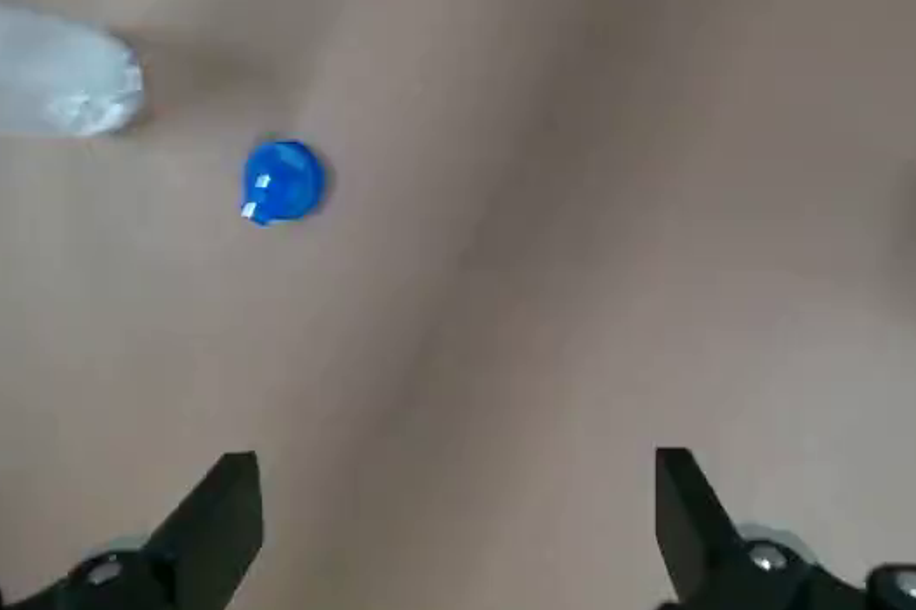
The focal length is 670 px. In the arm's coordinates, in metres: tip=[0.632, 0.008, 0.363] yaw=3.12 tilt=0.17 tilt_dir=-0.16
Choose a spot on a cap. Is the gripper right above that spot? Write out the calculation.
Cap: at (280, 181)
Going straight down, the gripper lands at: (568, 246)
Gap right in the picture ≈ -0.217 m
Gap up in the picture ≈ 0.051 m
Picture right, in the arm's axes = (cos(yaw), sin(yaw)) = (cos(3.12), sin(3.12)) = (-1.000, 0.022)
Picture up, in the arm's axes = (-sin(yaw), cos(yaw)) = (-0.022, -1.000)
Move = gap right * picture right + gap up * picture up = -0.217 * (-1.000, 0.022) + 0.051 * (-0.022, -1.000) = (0.216, -0.056) m
New position = tip + move = (0.632, 0.008) + (0.216, -0.056) = (0.848, -0.048) m
Length of the move = sqrt(0.216^2 + (-0.056)^2) = 0.223 m
Lined up (within 0.02 m)? 0.223 >= 0.02, so no
